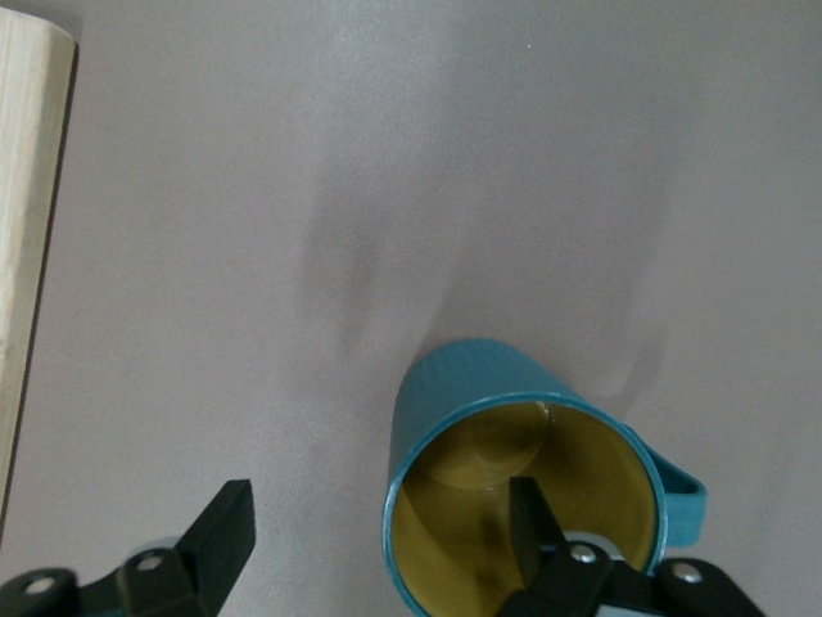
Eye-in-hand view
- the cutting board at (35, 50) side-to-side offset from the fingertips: 136 millimeters to the left
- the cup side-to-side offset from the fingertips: 22 millimeters to the right
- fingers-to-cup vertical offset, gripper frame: 30 millimeters down
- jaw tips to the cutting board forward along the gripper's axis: 48 millimeters
